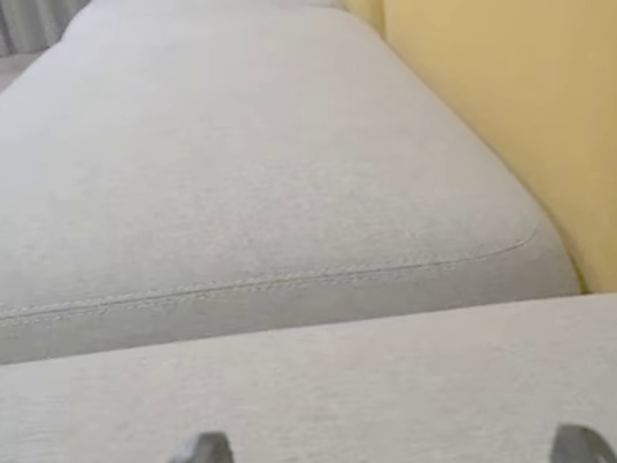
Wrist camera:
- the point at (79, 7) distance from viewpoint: 3.531 metres
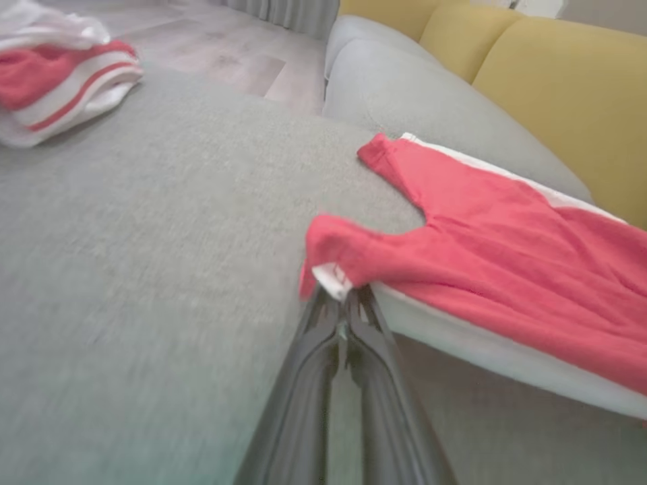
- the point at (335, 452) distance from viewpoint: 0.114 metres
